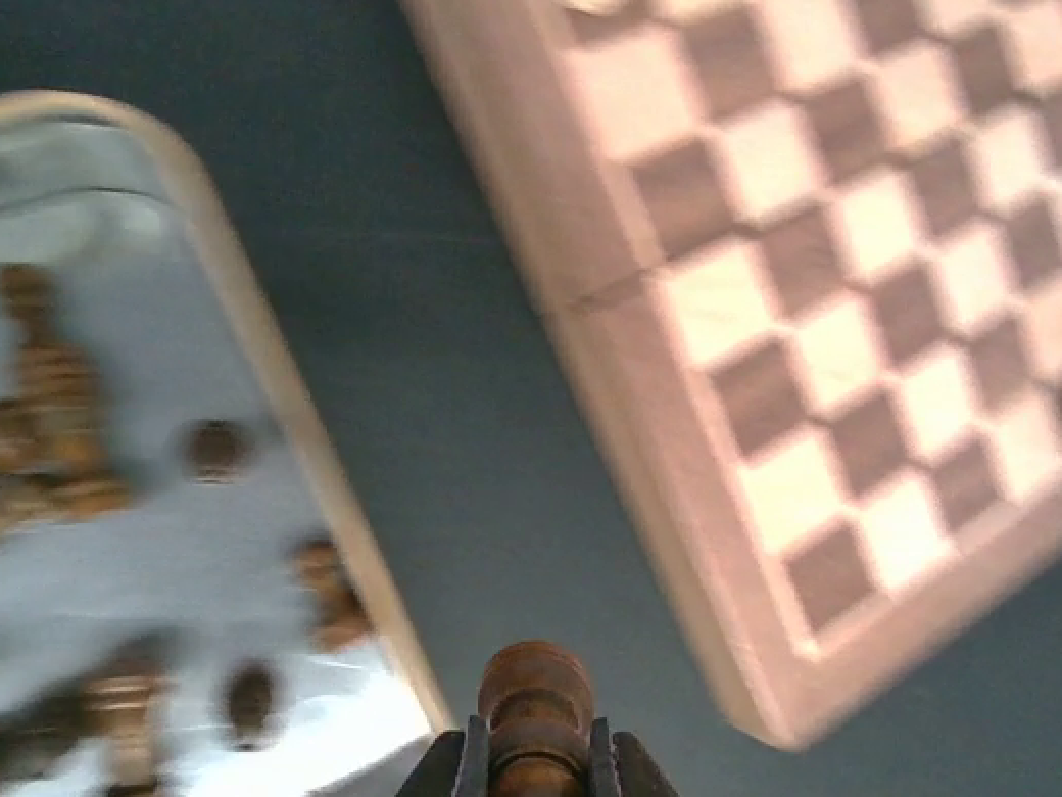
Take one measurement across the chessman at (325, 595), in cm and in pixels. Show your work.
Physical size ≈ 2.6 cm
Endpoints: (304, 547), (347, 644)
Size in the image = √((347 - 304)² + (644 - 547)²) = 106 px
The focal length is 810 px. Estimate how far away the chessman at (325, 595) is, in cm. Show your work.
Depth = focal length · physical size / size in the image = 810 · 2.6 / 106 = 19.9 cm
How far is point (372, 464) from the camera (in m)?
0.21
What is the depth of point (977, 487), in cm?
26.0
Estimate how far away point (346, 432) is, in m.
0.21
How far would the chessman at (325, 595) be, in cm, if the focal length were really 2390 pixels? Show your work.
Depth = focal length · physical size / size in the image = 2390 · 2.6 / 106 = 58.6 cm
